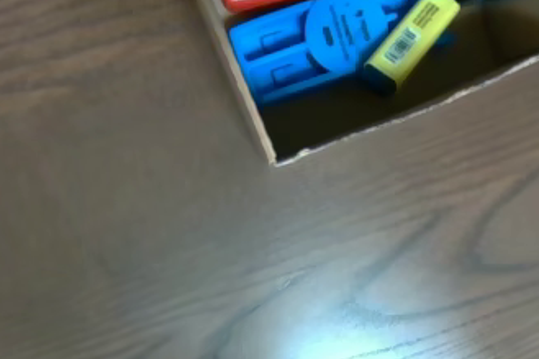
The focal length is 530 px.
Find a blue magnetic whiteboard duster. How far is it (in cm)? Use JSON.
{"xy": [302, 46], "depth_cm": 34.2}
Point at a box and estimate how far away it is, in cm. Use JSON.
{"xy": [510, 31], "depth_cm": 35.7}
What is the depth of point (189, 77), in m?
0.363
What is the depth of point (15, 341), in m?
0.376
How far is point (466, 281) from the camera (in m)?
0.401
